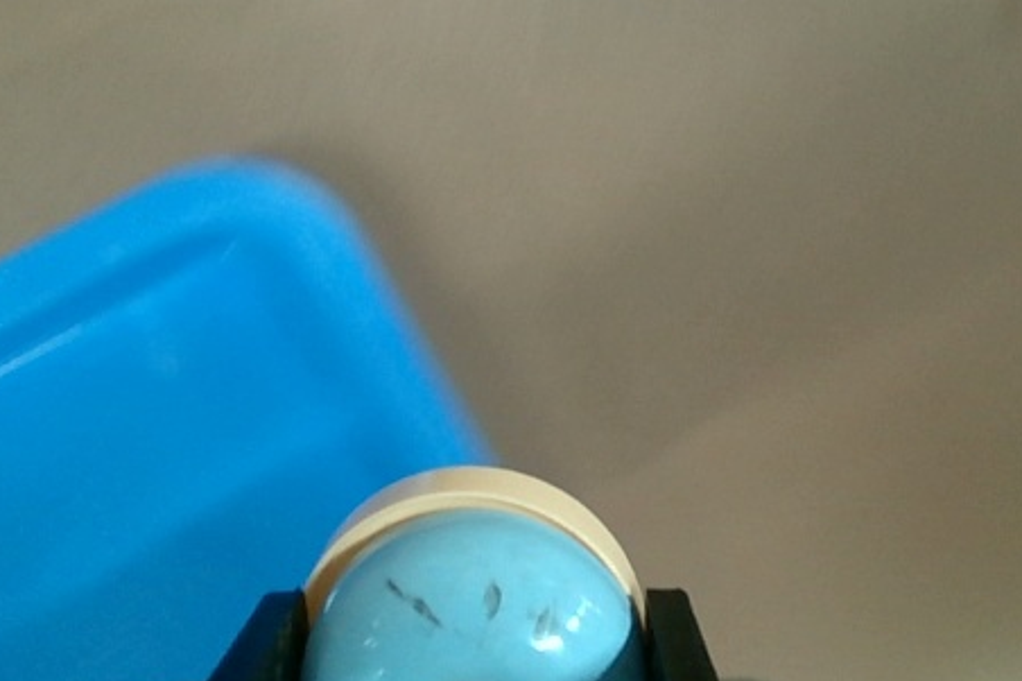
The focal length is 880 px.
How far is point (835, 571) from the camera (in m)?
0.33
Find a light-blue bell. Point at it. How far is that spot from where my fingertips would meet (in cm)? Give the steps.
Where the fingertips would meet: pixel (474, 627), depth ~ 16.4 cm
Light-blue bell: pixel (475, 670), depth ~ 12.7 cm
Forward = object depth - fingertip depth = 12.7 - 16.4 = -3.7 cm
Right of the fingertips ~ 0.3 cm
Down from the fingertips ~ -0.7 cm
Distance = sqrt(forward**2 + right**2 + down**2) = sqrt((-3.7)**2 + 0.3**2 + (-0.7)**2) = 3.8 cm
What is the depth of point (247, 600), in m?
0.26
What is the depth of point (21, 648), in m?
0.24
